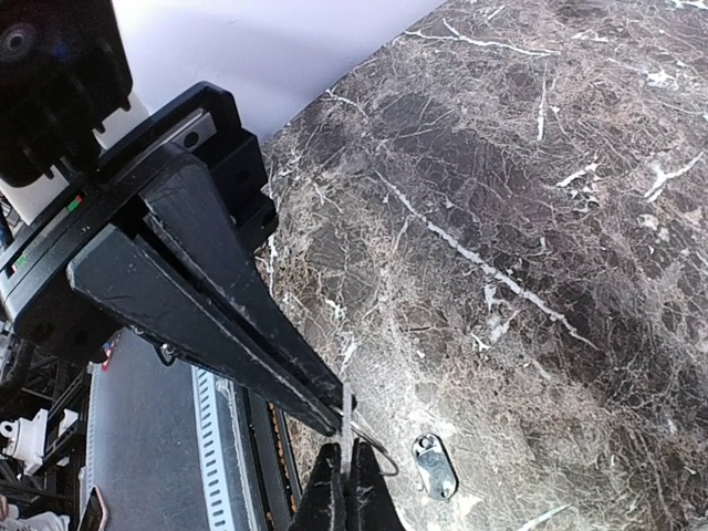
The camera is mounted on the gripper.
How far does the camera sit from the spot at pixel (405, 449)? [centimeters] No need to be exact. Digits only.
24
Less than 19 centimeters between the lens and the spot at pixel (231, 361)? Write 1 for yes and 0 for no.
1
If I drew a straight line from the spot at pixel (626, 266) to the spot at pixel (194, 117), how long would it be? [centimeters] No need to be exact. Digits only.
26
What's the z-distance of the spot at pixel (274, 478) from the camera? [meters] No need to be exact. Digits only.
0.29
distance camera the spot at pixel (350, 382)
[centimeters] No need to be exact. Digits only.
29
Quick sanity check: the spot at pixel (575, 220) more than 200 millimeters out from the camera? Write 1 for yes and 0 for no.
1
